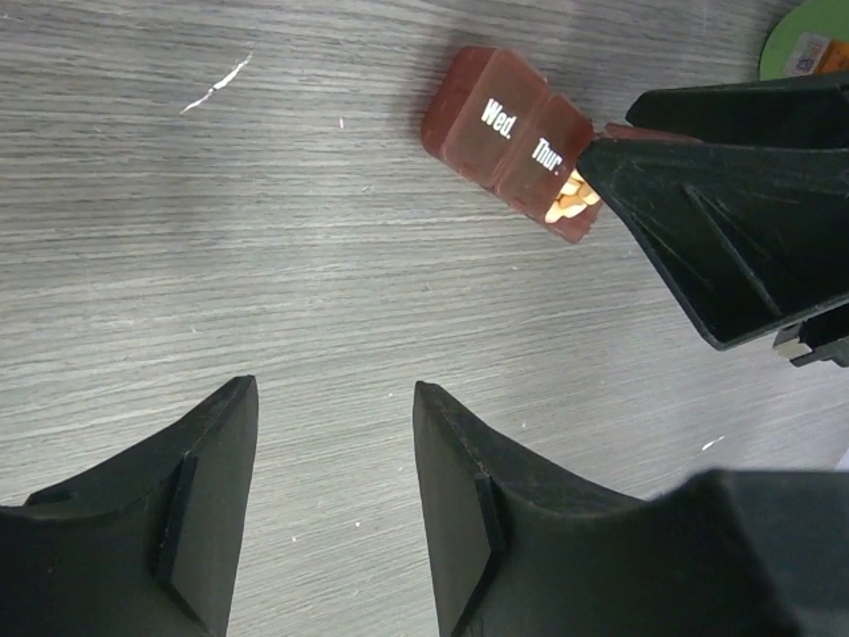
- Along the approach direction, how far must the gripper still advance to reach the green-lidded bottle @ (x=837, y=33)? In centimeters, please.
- roughly 15.6 cm
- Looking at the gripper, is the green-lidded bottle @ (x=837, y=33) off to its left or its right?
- right
